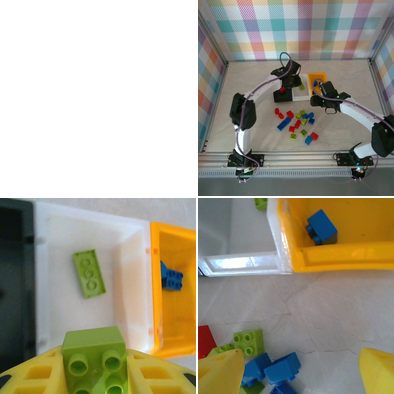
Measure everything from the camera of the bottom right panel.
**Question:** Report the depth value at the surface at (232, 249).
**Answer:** 23.8 centimeters

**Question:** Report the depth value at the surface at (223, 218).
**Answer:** 22.6 centimeters

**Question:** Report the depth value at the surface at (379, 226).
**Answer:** 18.3 centimeters

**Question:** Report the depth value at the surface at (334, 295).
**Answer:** 19.5 centimeters

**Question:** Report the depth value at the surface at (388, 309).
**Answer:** 17.7 centimeters

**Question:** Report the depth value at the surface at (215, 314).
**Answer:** 24.1 centimeters

